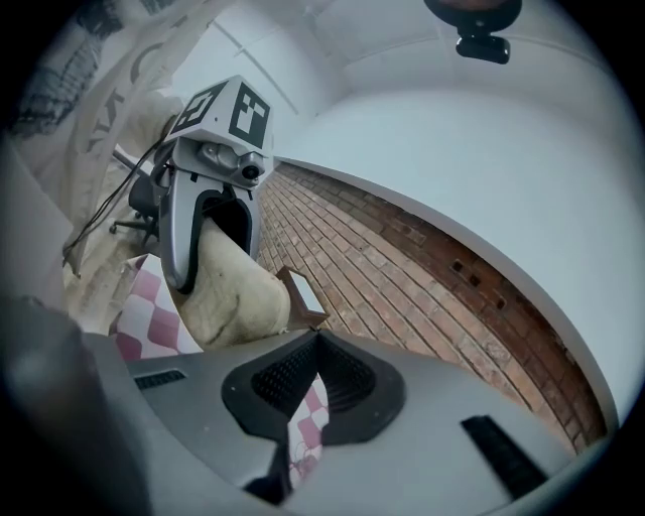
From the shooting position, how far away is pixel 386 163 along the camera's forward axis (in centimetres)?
62.4

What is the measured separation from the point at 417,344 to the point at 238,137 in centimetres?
60.6

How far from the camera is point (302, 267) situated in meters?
0.797

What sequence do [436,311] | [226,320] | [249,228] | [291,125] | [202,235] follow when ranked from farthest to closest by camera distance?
[291,125] > [436,311] > [249,228] > [202,235] > [226,320]

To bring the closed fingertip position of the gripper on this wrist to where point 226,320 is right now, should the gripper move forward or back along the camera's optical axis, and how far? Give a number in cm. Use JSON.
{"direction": "back", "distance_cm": 2.7}

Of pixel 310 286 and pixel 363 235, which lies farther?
pixel 363 235

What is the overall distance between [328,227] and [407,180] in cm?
45.9

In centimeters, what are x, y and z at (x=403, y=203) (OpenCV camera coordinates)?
(31.2, -21.8, 55.3)

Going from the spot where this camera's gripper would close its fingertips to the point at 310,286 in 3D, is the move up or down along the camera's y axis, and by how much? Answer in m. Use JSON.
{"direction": "down", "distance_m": 0.060}

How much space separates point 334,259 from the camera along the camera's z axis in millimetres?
714

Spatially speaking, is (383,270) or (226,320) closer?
(226,320)

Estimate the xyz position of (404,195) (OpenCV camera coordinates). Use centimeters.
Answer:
(29.2, -23.2, 50.5)

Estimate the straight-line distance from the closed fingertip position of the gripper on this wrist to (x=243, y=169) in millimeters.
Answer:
161

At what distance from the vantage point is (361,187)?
764mm

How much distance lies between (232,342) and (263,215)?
4.813 feet

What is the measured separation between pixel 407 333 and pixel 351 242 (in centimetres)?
44.6

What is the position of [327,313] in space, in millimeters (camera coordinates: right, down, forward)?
(5, 186, 483)

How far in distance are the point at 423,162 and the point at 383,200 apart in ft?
0.848

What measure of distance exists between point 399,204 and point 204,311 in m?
0.687

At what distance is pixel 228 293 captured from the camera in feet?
0.282

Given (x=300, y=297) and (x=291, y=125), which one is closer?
(x=300, y=297)

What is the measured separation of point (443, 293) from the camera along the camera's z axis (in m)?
0.422

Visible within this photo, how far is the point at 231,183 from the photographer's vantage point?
0.135 meters

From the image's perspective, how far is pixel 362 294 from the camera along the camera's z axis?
572 mm

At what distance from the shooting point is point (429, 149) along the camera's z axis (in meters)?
0.520

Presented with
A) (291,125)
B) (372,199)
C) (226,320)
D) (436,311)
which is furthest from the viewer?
(291,125)

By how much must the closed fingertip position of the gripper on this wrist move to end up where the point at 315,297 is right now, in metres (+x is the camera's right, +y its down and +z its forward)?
(-0.027, 0.089, 0.418)
